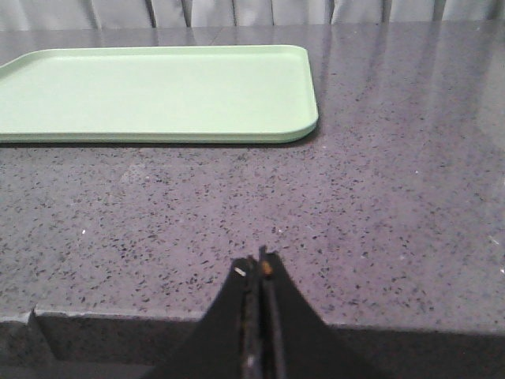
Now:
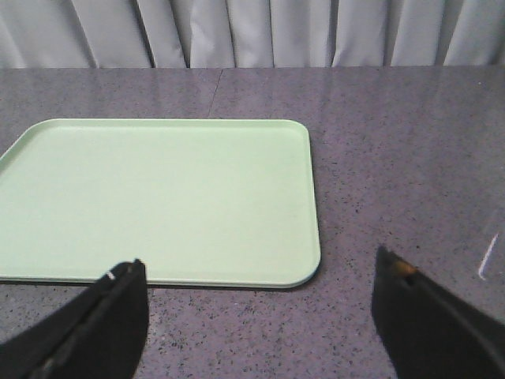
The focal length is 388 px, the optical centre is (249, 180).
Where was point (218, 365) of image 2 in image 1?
[206, 193]
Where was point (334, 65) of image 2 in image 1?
[333, 22]
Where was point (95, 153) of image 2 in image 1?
[90, 70]
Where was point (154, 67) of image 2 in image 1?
[155, 27]
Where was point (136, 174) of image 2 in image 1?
[129, 81]
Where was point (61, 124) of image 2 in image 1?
[59, 54]
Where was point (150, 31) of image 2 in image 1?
out of view
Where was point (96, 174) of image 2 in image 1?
[89, 82]
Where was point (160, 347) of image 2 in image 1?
[144, 182]
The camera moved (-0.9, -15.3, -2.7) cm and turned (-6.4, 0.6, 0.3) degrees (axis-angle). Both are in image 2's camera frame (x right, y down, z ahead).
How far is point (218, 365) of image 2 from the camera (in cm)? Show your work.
In image 1: (206, 193)
Lens distortion: small
Without the rotation = (206, 193) rotated by (6.4, -0.6, -0.3) degrees = (202, 150)
Disparity in y = 150 − 365 = -215 px
Pixels from centre = 150 − 180 = -30 px
Depth = (focal length × move down − pixels from centre × move ahead) / disparity = (388 × (-15.3) − (-30) × (-2.7)) / (-215) = (-5936.4 − 81) / (-215) = -6017.4 / (-215) = 28.0 cm
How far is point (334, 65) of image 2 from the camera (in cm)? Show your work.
In image 1: (333, 22)
Lens distortion: small
Without the rotation = (333, 22) rotated by (6.4, -0.6, -0.3) degrees = (332, -31)
Disparity in y = -31 − 65 = -96 px
Pixels from centre = -31 − 180 = -211 px
Depth = (focal length × move down − pixels from centre × move ahead) / disparity = (388 × (-15.3) − (-211) × (-2.7)) / (-96) = (-5936.4 − 569.7) / (-96) = -6506.1 / (-96) = 67.8 cm
